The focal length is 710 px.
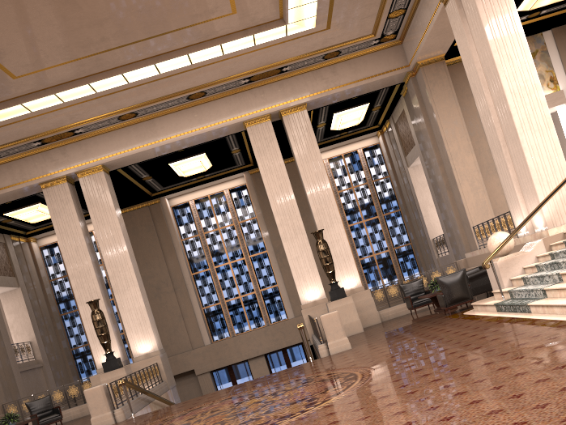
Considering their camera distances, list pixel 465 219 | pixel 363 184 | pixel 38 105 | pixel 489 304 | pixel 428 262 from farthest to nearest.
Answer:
1. pixel 363 184
2. pixel 428 262
3. pixel 465 219
4. pixel 38 105
5. pixel 489 304

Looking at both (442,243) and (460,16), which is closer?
(460,16)

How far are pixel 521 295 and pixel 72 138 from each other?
42.8ft

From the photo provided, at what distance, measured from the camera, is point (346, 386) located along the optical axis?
8850 mm

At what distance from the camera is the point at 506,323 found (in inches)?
398

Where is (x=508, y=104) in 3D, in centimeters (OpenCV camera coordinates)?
(418, -201, 1333)

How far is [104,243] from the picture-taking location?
1958 cm

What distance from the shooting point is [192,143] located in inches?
807

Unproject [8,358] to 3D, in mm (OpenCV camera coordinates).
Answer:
(-8162, 4345, 21281)

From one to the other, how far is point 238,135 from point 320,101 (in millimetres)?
2950

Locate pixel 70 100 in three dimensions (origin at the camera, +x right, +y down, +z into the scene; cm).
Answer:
(-498, -259, 1733)

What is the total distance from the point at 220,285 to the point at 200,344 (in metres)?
2.36

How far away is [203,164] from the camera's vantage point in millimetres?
23361

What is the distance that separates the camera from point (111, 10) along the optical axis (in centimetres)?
1390

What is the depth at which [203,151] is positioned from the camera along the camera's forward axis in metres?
22.5

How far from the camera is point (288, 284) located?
26.1 meters

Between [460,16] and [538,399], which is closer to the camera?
[538,399]

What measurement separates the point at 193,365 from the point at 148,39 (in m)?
13.4

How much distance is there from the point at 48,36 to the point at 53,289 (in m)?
14.6

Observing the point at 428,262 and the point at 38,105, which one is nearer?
the point at 38,105

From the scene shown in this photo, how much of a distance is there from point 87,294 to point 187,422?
32.6 ft

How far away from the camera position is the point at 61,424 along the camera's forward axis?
17775mm

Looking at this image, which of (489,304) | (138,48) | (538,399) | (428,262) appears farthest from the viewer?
(428,262)
